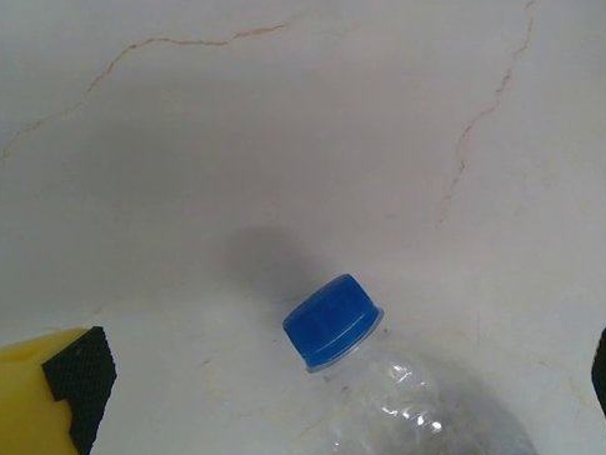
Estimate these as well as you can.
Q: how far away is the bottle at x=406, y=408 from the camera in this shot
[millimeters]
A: about 196 mm
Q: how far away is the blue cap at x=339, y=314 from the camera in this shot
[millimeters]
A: about 157 mm
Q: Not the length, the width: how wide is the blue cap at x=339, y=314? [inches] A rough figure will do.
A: about 1 in
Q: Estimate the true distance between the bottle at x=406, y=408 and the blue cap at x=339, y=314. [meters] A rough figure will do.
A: about 0.07 m
